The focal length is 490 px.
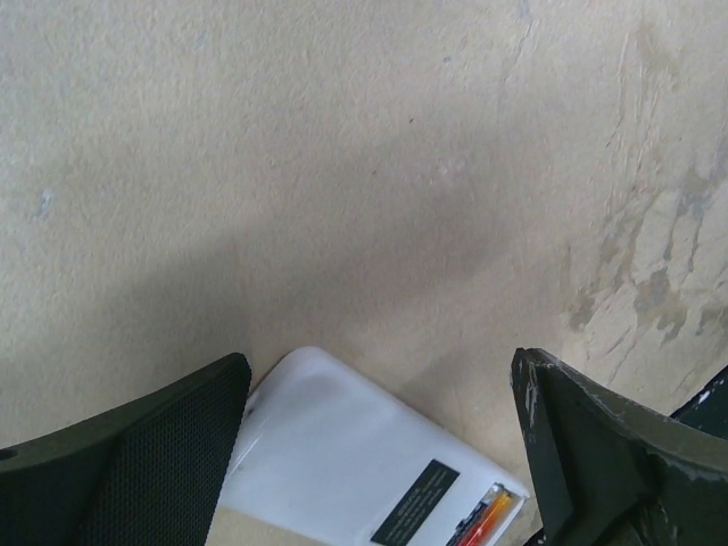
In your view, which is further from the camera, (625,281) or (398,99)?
(625,281)

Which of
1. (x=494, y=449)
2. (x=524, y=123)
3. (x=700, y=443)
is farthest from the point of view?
(x=494, y=449)

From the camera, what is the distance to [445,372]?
0.611 ft

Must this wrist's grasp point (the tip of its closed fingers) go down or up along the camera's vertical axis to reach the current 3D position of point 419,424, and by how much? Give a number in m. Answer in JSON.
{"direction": "down", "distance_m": 0.027}

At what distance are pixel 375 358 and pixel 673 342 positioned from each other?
17.0 centimetres

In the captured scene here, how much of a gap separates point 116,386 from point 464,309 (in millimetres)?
115

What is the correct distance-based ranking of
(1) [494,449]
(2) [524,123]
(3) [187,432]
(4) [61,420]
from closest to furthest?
(3) [187,432], (4) [61,420], (2) [524,123], (1) [494,449]

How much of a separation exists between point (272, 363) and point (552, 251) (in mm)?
115

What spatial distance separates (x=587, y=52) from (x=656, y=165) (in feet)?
0.207

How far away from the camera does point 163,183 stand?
0.133 m

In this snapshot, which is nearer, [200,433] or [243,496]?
[200,433]

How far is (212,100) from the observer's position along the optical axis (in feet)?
0.432

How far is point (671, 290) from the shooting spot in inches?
8.87

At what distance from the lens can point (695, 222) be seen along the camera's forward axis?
0.714 ft

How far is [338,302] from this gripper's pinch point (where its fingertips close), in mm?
26

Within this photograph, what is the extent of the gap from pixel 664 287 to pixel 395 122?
163 mm

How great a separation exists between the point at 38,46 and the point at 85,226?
0.042 metres

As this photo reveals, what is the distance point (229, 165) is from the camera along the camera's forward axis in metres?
0.138

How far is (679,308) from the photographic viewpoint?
232 mm

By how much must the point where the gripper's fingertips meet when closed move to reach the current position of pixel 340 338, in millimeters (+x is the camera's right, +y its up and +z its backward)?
(-14, 4, -17)

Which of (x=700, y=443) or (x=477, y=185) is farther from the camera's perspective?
(x=477, y=185)

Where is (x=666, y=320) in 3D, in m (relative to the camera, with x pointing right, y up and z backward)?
(0.152, -0.024, -0.230)

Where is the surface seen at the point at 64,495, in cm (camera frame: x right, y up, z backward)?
(-4.2, -3.1, -7.2)

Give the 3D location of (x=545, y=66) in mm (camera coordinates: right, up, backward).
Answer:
(63, 72, -164)

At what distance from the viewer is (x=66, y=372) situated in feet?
0.453

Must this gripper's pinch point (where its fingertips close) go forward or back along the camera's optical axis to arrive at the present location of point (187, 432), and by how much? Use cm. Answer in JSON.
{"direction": "back", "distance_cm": 3.9}

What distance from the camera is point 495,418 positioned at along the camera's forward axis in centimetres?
20.4
